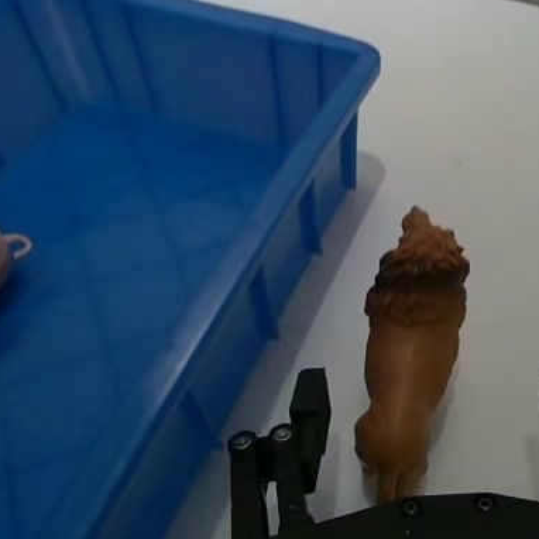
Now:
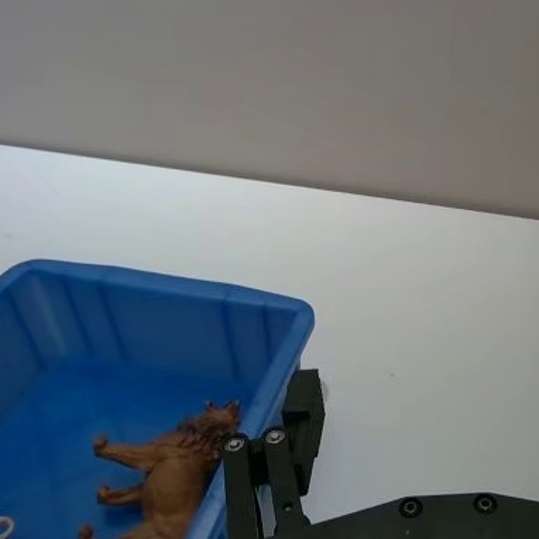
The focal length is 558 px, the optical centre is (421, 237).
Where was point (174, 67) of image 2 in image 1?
out of view
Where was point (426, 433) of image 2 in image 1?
[496, 228]
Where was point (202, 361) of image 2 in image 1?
[242, 120]
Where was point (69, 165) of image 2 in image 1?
out of view
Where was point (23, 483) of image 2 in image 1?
[41, 219]
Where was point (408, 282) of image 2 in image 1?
[482, 76]
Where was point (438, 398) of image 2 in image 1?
[511, 195]
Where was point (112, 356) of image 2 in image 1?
[141, 107]
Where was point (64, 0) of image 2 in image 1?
out of view
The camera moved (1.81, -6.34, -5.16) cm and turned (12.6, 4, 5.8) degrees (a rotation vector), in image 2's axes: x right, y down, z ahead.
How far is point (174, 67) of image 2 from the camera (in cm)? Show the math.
Same point in image 1: out of view, so can't triangulate
Depth by eye ≈ 50.5 cm
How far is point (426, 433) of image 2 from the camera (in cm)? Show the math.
Same point in image 1: (496, 228)
Lens distortion: small
With the camera's turn undone = (496, 228) rotated by (-12.6, -4, -5.8) degrees = (463, 346)
Disparity in y = 346 - 433 = -87 px
Pixels from centre = 346 - 237 = 109 px
Depth = (focal length × move down - pixels from centre × move ahead) / disparity = (558 × (-6.34) - 109 × (-5.16)) / (-87) = (-3537.72 - (-562.44)) / (-87) = -2975.28 / (-87) = 34.2 cm
